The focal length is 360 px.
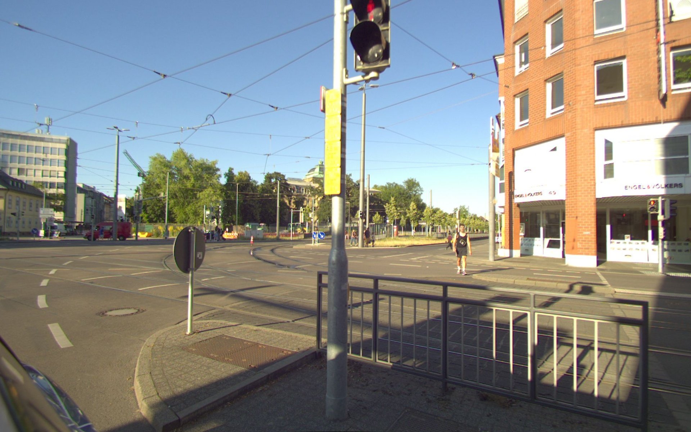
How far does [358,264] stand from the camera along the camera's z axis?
53.4 feet

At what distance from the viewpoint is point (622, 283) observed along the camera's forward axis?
11.1 m

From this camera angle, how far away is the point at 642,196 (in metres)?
16.6

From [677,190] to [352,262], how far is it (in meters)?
14.4

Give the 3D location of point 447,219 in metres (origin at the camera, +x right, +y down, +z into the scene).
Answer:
(23.32, 1.07, 78.26)

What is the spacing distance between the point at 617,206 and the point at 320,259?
655 inches

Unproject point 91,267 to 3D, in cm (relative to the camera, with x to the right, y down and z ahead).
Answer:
(-933, 192, 1350)

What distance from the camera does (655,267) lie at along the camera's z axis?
17.1 meters

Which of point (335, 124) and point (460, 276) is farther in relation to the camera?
point (460, 276)

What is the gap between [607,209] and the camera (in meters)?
22.7

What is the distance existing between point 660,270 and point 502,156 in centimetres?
2819

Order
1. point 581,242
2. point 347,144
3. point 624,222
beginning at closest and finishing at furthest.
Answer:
point 347,144 → point 581,242 → point 624,222

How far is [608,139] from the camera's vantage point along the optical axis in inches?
665

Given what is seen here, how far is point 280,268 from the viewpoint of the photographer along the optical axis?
13934mm

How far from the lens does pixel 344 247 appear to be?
32574mm

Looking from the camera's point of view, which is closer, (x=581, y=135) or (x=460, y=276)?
(x=460, y=276)

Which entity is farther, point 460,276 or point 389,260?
point 389,260

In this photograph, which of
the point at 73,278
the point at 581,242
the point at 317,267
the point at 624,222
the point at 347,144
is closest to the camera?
the point at 347,144

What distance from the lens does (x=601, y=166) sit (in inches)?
685

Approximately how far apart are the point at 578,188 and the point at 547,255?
6.56m

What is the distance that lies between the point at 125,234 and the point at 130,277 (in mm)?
44968

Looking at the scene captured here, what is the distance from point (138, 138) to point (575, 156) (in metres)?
20.8

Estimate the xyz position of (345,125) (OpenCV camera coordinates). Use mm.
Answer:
(42, -664, 2757)
